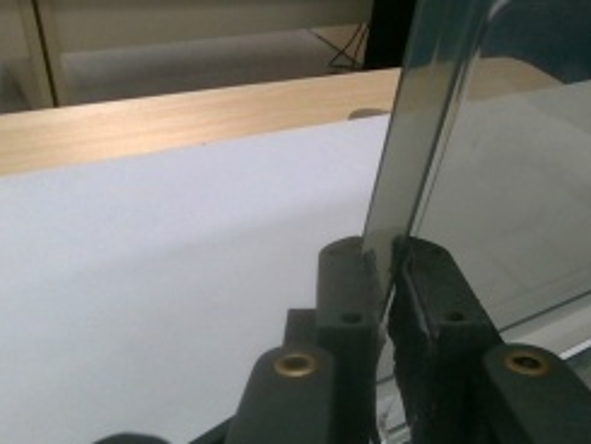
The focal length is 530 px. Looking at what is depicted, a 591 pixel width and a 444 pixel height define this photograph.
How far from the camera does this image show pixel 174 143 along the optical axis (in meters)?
0.360

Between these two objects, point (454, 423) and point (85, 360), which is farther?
point (85, 360)

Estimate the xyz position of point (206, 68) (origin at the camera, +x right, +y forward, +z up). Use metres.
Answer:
(-0.264, 1.615, 0.458)

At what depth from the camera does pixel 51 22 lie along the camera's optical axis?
130.5cm

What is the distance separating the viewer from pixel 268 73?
1.689m

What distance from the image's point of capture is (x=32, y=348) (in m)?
0.201

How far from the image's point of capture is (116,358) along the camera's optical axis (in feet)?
0.663

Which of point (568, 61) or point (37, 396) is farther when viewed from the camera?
point (37, 396)

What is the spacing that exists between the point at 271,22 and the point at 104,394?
1581mm

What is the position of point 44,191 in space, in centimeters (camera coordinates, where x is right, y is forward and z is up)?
(-12.5, 27.1, 1.5)

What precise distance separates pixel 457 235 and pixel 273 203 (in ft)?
0.506

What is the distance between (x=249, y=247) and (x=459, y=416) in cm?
19.0

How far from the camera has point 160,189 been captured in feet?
0.930

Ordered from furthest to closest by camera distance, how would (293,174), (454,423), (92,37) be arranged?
(92,37)
(293,174)
(454,423)

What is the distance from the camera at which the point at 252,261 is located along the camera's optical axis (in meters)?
0.249

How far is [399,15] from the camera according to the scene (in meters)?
1.235

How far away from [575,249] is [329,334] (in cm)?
14.7

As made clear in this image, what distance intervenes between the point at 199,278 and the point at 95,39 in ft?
4.359

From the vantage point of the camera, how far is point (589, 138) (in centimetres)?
14.8

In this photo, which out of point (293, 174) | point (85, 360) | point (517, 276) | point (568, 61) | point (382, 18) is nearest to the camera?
point (568, 61)

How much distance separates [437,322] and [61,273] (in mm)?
198

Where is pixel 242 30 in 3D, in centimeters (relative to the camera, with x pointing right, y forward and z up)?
(-15.3, 158.9, 56.5)

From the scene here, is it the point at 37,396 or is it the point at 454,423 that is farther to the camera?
the point at 37,396
